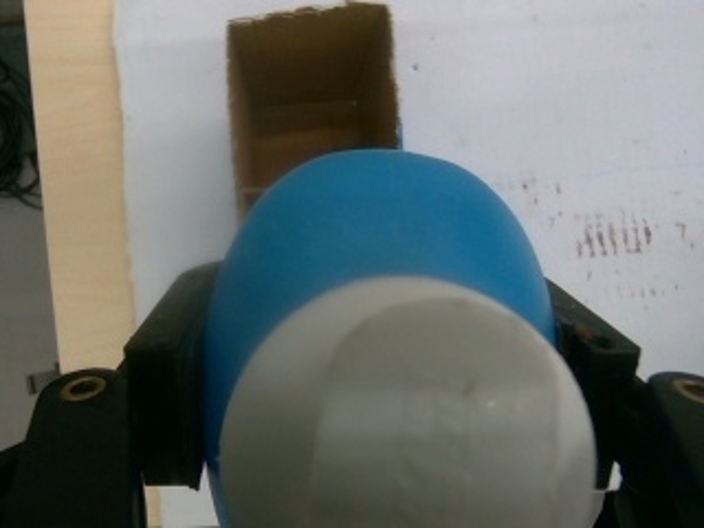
The straight-line distance between the white cap at pixel (410, 408) and pixel (438, 58) is 46 cm.
Depth comparison of pixel (93, 205) and the white cap at pixel (410, 408): the farther is pixel (93, 205).
Along the camera's viewing axis, pixel (687, 27) is 47 cm out.
Pixel (315, 133) and pixel (465, 119) are 14 cm apart.
The estimated depth of pixel (465, 119) from the camera is 45 cm.
The range from the camera to pixel (315, 133) is 44 cm.
The camera sees pixel (423, 148) at a depth of 45 cm.
The estimated depth of pixel (641, 119) from the camera is 47 cm.
